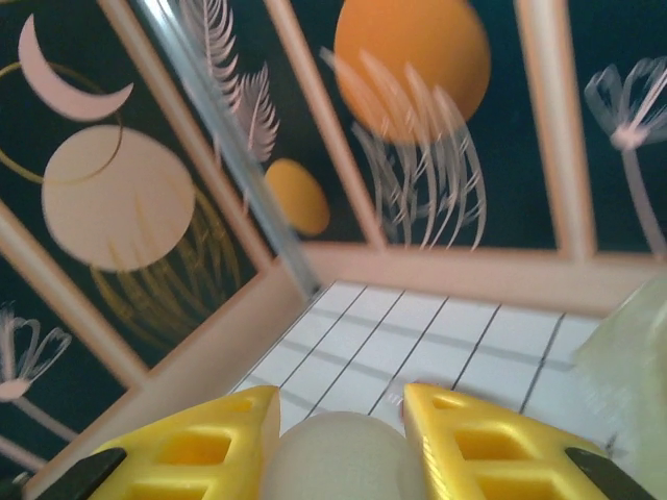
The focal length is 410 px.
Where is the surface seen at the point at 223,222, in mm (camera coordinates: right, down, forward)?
(-232, -68, 870)

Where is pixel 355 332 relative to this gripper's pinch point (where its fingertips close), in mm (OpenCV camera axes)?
(42, 117, 705)

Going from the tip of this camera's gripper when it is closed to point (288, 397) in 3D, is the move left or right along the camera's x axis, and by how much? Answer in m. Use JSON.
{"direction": "left", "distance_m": 0.082}

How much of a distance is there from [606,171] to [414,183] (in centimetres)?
26.6

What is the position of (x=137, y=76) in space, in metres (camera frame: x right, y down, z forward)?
(-0.351, -0.318, 0.729)

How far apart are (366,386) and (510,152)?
16.41 inches

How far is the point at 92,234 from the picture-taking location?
2.276 feet

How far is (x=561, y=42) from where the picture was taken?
0.433 meters

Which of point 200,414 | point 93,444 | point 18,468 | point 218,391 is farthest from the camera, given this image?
point 218,391

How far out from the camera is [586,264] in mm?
570

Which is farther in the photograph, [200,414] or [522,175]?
[522,175]

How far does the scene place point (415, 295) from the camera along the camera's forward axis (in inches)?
32.32

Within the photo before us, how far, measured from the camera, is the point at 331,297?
93.6 centimetres

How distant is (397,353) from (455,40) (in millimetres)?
482

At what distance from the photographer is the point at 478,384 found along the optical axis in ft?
1.945

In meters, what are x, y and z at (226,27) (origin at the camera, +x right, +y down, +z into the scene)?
(-0.183, -0.389, 0.700)

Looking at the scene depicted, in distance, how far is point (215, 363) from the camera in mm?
866

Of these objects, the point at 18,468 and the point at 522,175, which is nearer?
the point at 522,175

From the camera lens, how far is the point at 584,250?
56.0cm

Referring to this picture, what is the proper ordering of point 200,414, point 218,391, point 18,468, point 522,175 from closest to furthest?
1. point 200,414
2. point 522,175
3. point 18,468
4. point 218,391

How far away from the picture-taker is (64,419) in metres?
0.671

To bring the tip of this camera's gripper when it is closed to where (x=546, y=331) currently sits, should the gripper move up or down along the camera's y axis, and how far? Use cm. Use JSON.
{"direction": "down", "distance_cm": 8.3}

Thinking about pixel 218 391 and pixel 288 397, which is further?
pixel 218 391

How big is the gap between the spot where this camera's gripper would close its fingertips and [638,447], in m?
0.197

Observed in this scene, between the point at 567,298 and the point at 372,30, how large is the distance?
0.481m

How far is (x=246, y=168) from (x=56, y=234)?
377mm

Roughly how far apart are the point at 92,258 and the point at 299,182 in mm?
401
